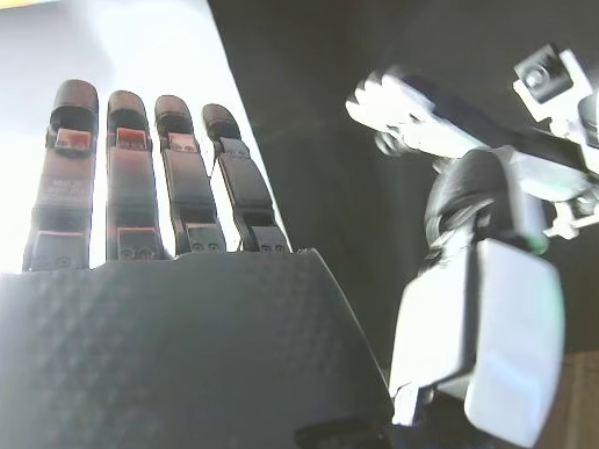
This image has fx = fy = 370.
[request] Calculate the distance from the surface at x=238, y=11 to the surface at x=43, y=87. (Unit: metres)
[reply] Straight line: 0.331 m.
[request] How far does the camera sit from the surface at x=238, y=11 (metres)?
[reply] Its depth is about 0.583 m.
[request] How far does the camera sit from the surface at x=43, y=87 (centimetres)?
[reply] Maybe 38.0 cm.
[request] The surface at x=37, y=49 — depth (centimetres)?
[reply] About 37.3 cm.
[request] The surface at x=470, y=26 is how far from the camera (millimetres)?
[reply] The surface at x=470, y=26 sits about 584 mm away.
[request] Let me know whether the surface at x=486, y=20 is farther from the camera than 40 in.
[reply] No.
